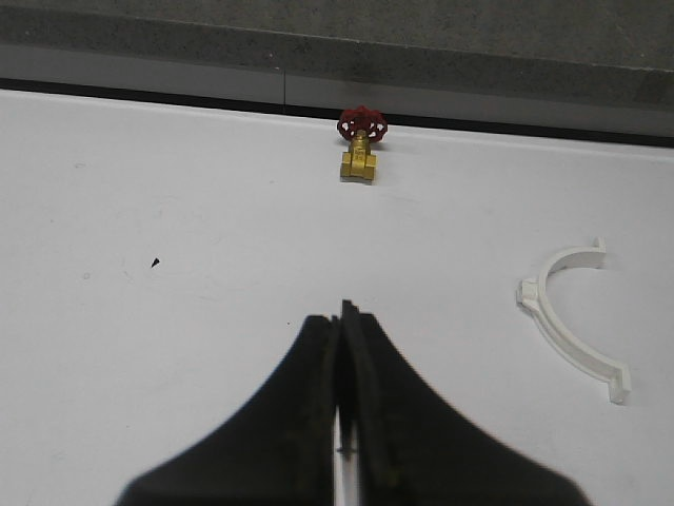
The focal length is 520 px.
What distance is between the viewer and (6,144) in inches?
20.01

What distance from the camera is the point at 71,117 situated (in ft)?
1.789

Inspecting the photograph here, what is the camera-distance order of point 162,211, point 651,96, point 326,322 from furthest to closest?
point 651,96
point 162,211
point 326,322

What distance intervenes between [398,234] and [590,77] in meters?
0.263

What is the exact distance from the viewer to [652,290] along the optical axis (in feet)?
1.460

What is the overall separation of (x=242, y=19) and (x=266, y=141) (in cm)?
12.3

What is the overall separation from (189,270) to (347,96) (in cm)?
26.8

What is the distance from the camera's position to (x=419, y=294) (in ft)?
1.386

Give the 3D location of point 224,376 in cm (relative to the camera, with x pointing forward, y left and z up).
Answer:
(35.9, 7.8, -10.2)

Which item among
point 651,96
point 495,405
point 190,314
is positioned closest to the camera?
point 495,405

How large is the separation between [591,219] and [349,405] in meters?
0.464

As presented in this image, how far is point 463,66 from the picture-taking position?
53.0 centimetres

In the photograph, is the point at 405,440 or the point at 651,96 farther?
the point at 651,96

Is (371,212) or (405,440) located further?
(371,212)

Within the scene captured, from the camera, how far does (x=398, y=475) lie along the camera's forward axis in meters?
0.061

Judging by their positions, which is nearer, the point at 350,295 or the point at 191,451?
the point at 191,451

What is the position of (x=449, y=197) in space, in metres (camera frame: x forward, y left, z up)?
(0.508, -0.110, 0.031)

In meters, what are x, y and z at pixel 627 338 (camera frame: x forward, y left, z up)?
(0.408, -0.226, -0.086)

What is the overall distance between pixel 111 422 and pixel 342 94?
1.279 feet

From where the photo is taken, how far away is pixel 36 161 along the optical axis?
49.5 centimetres

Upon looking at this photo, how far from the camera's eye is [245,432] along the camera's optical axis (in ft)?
0.235

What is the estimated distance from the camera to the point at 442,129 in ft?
1.928

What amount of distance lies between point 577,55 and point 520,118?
0.085 m
